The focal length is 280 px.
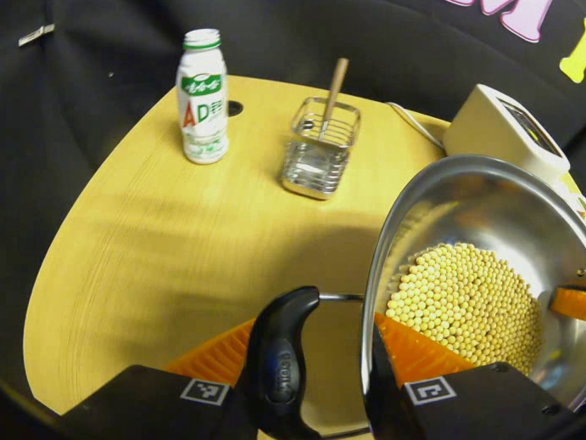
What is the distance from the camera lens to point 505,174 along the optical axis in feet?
0.574

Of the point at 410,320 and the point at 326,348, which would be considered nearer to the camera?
the point at 410,320

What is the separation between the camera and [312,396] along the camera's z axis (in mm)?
208

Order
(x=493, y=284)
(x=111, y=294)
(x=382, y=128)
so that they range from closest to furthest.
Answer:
(x=493, y=284), (x=111, y=294), (x=382, y=128)

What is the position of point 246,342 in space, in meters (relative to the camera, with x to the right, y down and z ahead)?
(-0.022, 0.061, 0.109)

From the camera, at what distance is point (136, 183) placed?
12.67 inches

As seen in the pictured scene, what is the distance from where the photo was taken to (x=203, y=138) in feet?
1.050

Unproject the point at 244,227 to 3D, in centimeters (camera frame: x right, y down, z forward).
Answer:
(-5.6, 1.0, 31.5)

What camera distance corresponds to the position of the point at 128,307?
0.234 m

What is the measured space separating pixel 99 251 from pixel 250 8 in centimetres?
59.0

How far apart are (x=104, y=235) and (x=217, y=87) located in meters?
0.238

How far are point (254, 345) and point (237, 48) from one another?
0.659m

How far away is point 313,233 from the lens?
32.4 centimetres

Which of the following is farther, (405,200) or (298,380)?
(405,200)

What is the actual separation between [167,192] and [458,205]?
12.74 inches

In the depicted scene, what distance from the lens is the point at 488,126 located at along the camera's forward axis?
33.0 centimetres

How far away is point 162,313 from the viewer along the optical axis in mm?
241

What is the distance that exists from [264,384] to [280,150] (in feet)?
1.197

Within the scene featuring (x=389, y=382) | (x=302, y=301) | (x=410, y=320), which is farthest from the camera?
(x=410, y=320)

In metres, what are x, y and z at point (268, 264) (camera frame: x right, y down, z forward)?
(-0.027, 0.055, 0.293)

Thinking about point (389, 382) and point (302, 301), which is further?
point (302, 301)

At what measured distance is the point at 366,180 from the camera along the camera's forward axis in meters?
0.386

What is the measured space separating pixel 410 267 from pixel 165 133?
0.399m
